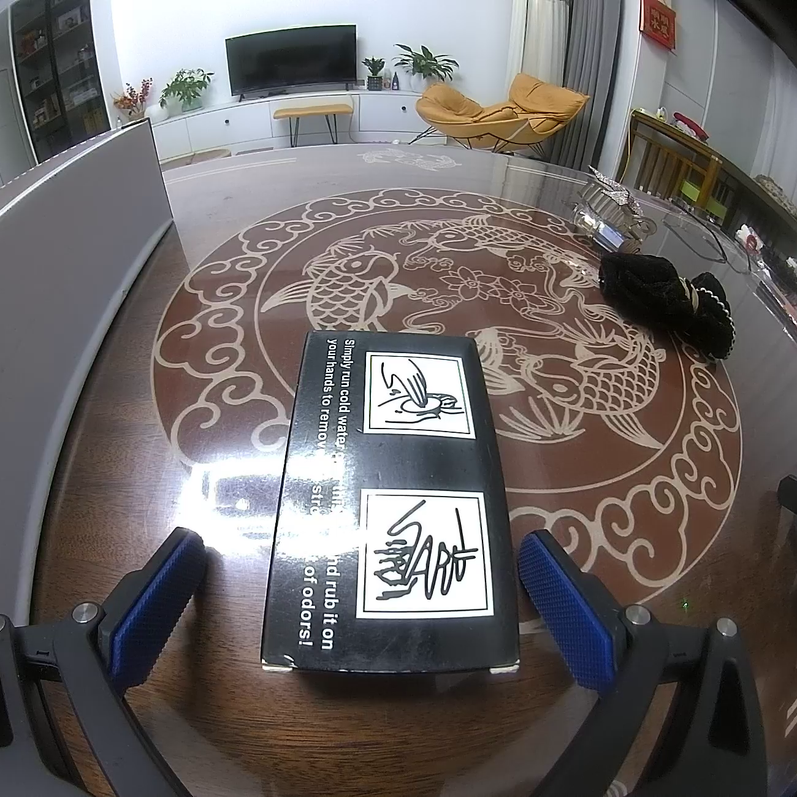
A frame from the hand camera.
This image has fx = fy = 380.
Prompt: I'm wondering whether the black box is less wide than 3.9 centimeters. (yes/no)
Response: No.

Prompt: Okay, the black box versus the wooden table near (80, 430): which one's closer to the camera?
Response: The black box.

